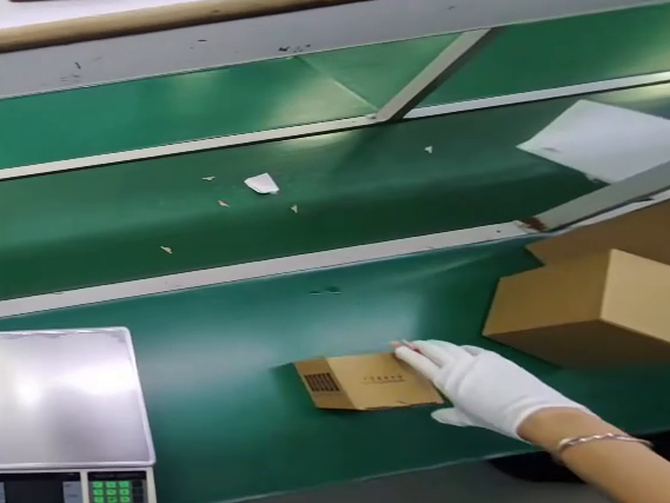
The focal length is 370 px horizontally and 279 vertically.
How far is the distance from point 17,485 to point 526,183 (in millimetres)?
1335

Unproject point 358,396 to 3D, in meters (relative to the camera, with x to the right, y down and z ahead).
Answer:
(0.041, 0.267, 0.692)

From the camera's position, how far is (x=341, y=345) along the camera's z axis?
33.32 inches

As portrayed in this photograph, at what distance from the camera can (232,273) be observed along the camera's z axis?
32.14 inches

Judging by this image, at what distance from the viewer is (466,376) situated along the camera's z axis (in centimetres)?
68.7

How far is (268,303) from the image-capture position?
30.57 inches

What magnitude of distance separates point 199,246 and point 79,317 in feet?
1.090

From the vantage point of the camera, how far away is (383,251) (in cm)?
101.6

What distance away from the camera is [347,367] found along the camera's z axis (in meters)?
0.697

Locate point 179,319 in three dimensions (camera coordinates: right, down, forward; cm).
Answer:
(-18.9, 15.5, 66.5)

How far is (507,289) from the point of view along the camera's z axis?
1090 millimetres

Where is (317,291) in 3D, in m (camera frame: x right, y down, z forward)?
(-0.005, 0.096, 0.849)

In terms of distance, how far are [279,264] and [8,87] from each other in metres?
0.729

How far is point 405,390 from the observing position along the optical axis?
2.420 feet

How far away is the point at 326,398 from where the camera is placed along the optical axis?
0.725 m
